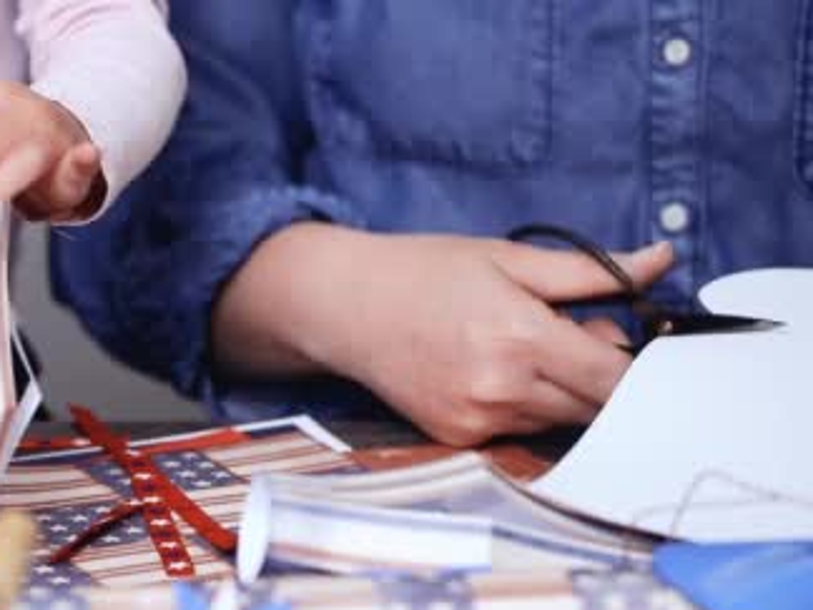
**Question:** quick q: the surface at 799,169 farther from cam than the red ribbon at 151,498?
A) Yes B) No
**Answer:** A

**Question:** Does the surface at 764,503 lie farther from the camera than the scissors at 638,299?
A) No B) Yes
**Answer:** A

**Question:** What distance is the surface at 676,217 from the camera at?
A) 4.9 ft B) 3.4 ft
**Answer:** A

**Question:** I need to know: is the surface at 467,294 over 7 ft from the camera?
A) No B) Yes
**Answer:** A

